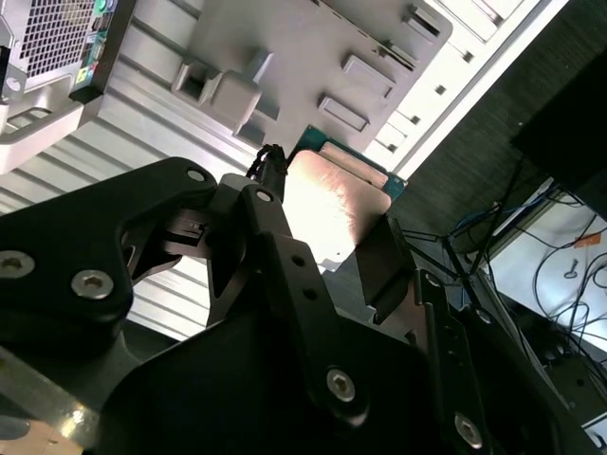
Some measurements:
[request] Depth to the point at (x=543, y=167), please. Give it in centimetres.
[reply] 111.0
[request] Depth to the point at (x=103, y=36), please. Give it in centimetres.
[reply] 35.3
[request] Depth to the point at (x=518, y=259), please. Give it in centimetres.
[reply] 139.5
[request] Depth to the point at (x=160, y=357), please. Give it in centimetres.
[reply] 6.3
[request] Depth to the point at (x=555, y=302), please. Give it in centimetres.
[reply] 152.5
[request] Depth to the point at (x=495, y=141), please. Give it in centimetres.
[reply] 128.8
